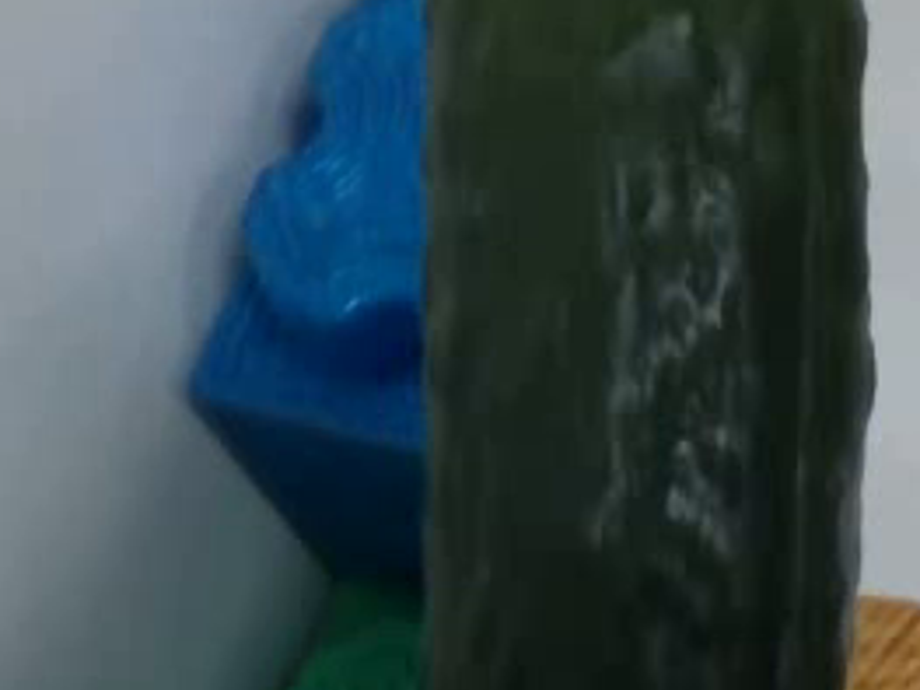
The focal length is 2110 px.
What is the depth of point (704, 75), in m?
0.14
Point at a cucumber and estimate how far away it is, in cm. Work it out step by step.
Position in the image: (652, 320)
Edge pixels: (432, 497), (858, 497)
Size in the image = 858 - 432 = 426 px
True size ~ 3.0 cm
Depth = focal length * true size / size in the image = 2110 * 3.0 / 426 = 14.9 cm
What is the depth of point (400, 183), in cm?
64.9
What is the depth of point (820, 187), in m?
0.14
